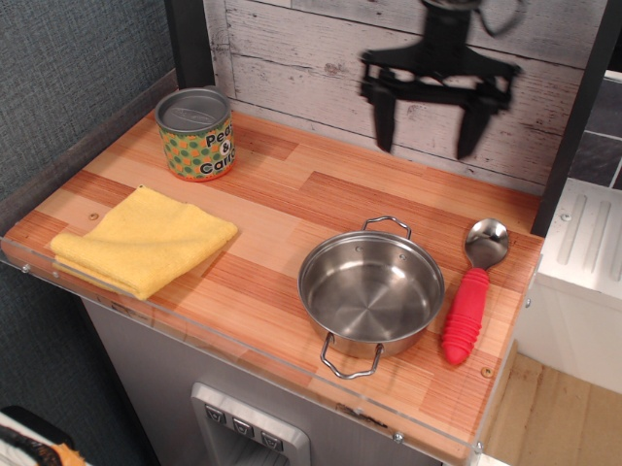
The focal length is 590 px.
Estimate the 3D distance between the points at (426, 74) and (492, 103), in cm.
4.7
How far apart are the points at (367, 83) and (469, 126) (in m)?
0.074
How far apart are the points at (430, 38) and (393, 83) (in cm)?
4.5
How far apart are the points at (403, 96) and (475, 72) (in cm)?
5.0
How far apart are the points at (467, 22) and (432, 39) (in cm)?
2.2
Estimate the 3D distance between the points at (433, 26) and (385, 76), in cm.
4.8
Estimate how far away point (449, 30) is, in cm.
35.8
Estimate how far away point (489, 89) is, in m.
0.386
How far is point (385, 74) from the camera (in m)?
0.395
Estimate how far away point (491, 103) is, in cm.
38.3
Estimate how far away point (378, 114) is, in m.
0.403
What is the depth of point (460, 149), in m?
0.419
